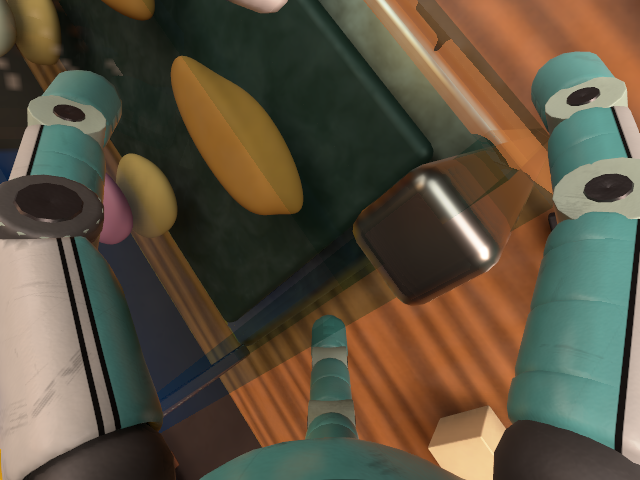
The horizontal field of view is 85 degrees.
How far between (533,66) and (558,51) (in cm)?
2.2

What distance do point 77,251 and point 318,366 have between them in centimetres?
11.7

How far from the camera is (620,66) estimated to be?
1.018ft

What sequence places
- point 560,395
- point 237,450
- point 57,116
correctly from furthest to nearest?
point 237,450, point 57,116, point 560,395

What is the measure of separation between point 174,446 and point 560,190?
2.14 meters

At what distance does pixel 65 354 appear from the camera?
0.167 feet

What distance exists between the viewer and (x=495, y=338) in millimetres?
433

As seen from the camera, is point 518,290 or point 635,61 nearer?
point 635,61

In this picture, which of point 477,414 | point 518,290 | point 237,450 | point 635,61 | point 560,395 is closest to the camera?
point 560,395

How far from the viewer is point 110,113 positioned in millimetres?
101

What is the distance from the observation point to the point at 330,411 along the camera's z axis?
13.2 centimetres

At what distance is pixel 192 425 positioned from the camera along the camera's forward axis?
1.86 metres

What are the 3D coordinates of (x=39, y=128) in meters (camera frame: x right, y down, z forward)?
(-0.064, -0.026, 0.080)

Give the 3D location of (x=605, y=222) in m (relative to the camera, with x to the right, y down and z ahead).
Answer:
(0.049, -0.003, 0.061)

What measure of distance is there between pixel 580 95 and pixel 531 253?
35.0cm

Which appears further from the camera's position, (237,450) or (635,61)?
(237,450)

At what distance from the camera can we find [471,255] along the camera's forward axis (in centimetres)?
6.2

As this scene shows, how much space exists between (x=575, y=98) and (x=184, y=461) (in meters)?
2.16

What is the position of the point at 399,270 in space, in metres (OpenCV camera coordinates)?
(0.016, 0.006, 0.070)

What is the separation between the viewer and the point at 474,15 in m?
0.36

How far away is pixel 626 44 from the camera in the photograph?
0.30m

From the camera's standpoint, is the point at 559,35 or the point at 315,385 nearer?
the point at 315,385

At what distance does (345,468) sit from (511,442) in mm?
34
